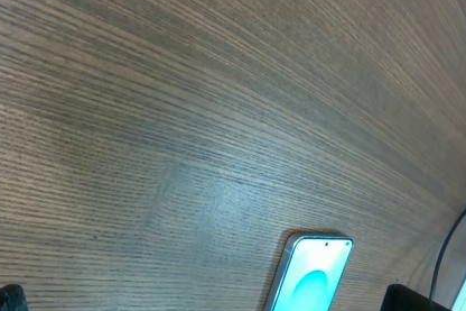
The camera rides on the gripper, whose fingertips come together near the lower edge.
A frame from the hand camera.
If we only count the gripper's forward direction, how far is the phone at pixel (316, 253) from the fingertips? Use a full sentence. The forward offset of the phone at pixel (316, 253) from the gripper's fingertips along the approach axis is 5.2 in.
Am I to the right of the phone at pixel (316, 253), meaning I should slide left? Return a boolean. False
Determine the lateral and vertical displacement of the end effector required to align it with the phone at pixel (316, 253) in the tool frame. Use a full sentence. In the end effector's frame, pointing the fingers straight at the phone at pixel (316, 253) calls for a shift of 3.0 in to the right and 3.5 in down.
